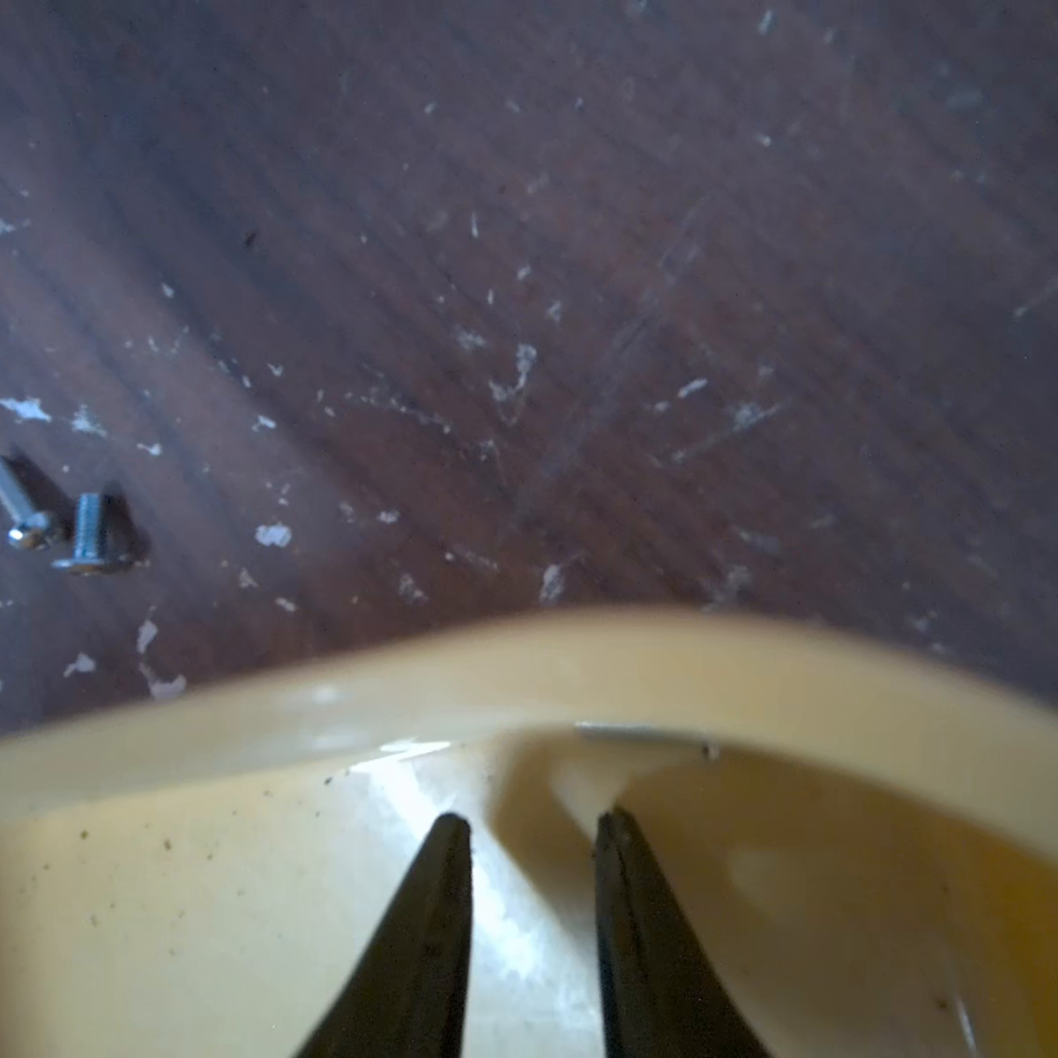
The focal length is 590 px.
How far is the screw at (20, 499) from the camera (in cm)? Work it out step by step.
Physical size ≈ 1.9 cm
Edge pixels: (5, 460), (40, 547)
Size in the image = √((40 − 5)² + (547 − 460)²) = 94 px
Depth = focal length × physical size ÷ size in the image = 590 × 1.9 ÷ 94 = 11.9 cm
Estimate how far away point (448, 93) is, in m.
0.097
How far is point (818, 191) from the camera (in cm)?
8.4
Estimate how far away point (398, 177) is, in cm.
10.1
